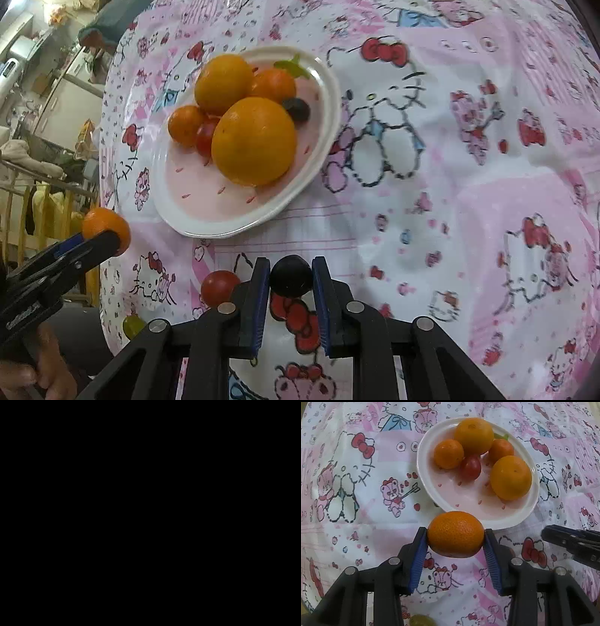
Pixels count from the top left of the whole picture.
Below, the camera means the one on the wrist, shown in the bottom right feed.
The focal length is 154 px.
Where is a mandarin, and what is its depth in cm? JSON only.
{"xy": [455, 534], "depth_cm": 10.1}
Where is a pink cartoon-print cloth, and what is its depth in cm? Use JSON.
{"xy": [359, 473], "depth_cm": 17.1}
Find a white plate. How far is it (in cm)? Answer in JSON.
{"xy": [506, 519], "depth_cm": 19.6}
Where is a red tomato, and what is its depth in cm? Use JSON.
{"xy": [471, 467], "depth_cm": 21.2}
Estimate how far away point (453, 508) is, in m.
0.187
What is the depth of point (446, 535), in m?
0.102
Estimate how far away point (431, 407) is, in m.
0.256
